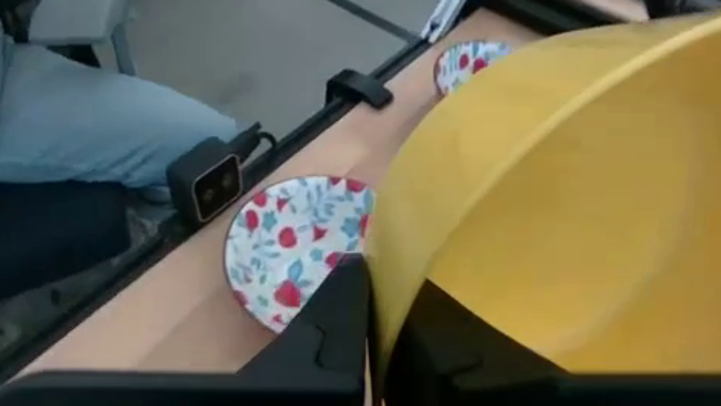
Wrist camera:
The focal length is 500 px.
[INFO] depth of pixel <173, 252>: 34.0 centimetres.
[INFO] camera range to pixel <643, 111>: 12.0 centimetres.
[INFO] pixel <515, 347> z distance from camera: 6.6 centimetres.
